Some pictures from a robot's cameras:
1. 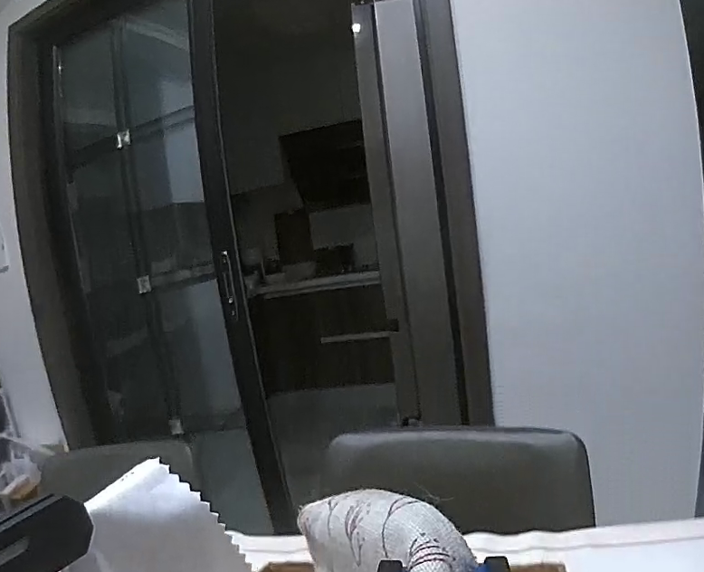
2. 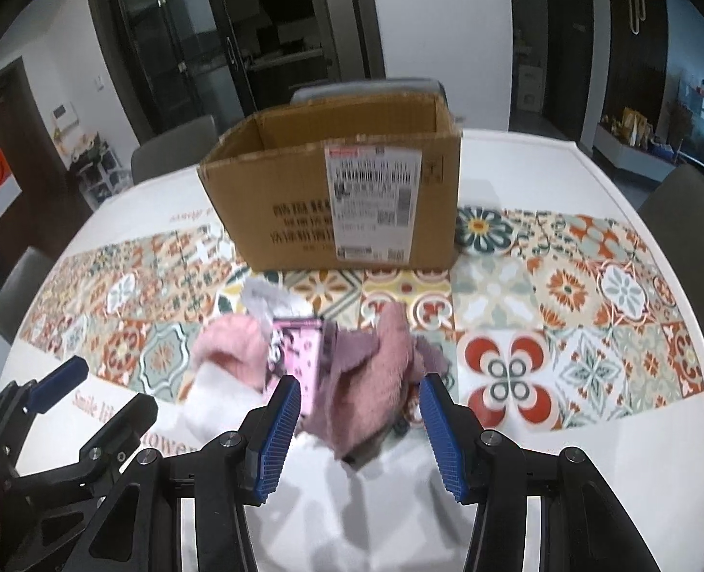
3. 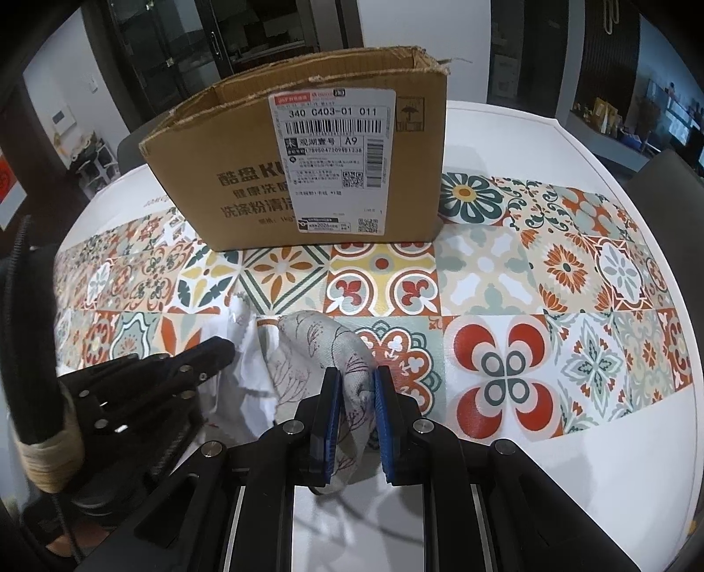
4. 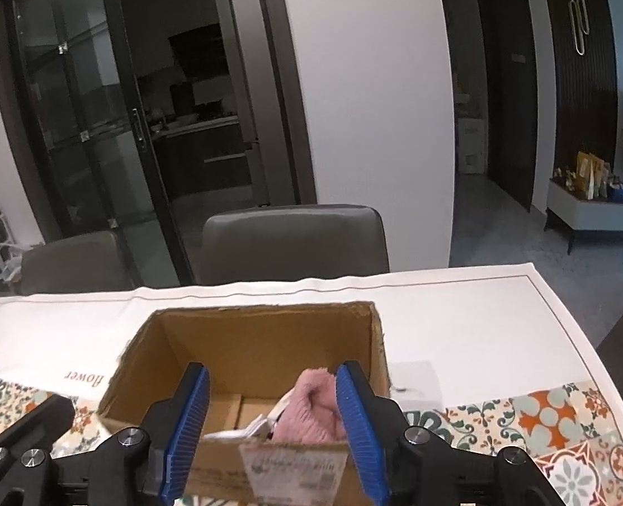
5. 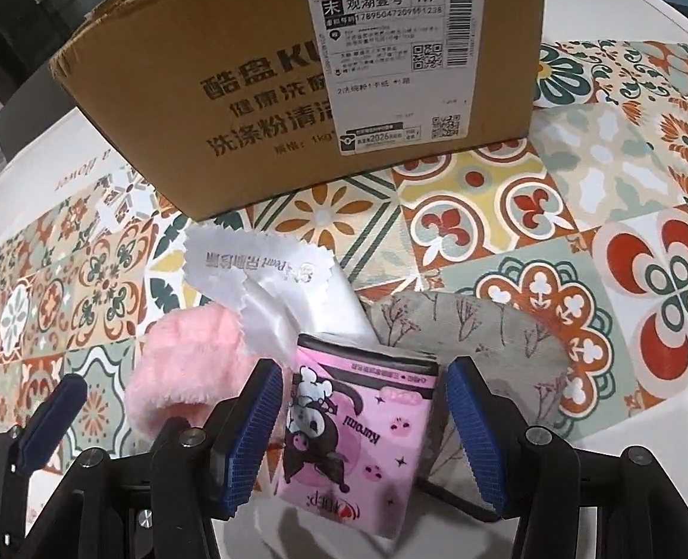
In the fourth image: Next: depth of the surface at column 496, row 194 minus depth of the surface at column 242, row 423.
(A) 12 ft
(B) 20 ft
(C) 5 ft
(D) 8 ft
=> D
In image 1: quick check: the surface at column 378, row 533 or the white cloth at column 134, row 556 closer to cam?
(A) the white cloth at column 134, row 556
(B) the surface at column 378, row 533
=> B
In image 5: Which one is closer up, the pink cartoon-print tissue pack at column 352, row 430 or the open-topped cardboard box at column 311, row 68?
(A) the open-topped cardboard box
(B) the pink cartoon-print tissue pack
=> B
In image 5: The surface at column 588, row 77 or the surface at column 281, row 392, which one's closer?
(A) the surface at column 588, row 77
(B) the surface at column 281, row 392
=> B
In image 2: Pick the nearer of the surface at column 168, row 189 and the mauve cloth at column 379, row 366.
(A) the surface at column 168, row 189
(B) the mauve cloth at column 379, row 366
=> B
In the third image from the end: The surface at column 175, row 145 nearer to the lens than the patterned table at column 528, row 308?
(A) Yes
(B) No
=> A
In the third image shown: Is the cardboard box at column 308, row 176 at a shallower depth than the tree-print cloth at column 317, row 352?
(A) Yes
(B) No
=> B
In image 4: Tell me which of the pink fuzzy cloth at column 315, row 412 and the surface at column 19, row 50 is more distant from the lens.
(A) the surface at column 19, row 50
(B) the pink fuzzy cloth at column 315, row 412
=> A
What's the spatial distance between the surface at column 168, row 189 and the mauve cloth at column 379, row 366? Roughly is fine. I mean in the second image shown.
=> 2 ft
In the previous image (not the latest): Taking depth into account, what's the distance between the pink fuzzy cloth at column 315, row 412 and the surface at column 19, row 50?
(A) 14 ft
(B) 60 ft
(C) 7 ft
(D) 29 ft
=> C
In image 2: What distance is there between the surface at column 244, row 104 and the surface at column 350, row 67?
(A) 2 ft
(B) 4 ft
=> A
